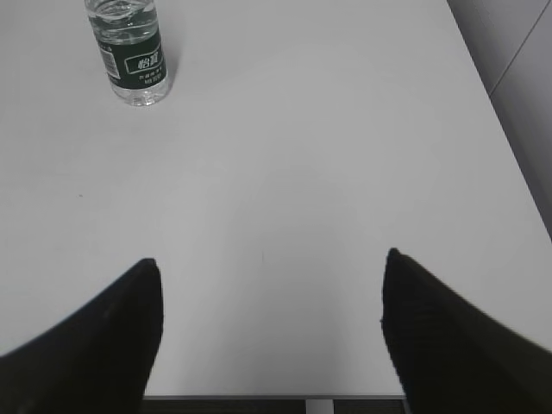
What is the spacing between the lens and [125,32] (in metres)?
0.38

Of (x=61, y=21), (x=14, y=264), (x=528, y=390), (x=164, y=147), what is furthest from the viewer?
(x=61, y=21)

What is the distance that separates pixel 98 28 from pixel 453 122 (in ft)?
1.22

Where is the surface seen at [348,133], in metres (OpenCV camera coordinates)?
(0.076, -0.062, 0.452)

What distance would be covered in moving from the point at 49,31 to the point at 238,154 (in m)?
0.29

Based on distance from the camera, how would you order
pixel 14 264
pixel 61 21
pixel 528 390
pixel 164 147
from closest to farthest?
pixel 528 390 < pixel 14 264 < pixel 164 147 < pixel 61 21

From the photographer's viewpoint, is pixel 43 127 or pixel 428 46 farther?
pixel 428 46

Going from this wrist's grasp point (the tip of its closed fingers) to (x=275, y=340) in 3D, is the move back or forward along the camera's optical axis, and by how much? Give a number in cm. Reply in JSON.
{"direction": "forward", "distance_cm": 19.8}

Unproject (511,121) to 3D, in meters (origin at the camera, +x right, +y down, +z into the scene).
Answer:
(0.286, -0.086, 0.522)

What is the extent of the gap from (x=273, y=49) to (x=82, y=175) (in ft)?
0.89

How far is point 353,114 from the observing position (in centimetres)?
46.9

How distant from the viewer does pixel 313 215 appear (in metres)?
0.39

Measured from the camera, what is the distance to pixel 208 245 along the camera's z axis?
14.22 inches

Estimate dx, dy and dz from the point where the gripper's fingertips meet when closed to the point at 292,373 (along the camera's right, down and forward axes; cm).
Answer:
(1.2, 10.6, 18.6)

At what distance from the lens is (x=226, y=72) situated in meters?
0.49

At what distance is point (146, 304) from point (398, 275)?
0.206ft

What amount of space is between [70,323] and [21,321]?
281 millimetres

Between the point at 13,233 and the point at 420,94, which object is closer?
the point at 13,233

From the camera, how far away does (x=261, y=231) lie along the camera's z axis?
373 mm

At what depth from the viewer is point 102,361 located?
0.266ft

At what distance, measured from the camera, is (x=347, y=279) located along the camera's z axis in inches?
13.87

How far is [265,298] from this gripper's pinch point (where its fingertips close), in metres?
0.23

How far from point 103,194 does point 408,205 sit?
0.922 ft

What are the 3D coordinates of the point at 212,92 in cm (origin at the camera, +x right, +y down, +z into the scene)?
(-7.3, -11.0, 47.2)

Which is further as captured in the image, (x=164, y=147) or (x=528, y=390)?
(x=164, y=147)

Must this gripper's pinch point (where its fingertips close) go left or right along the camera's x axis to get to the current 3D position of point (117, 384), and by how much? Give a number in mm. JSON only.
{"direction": "left", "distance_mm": 32}

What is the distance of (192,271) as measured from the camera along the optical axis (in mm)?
347
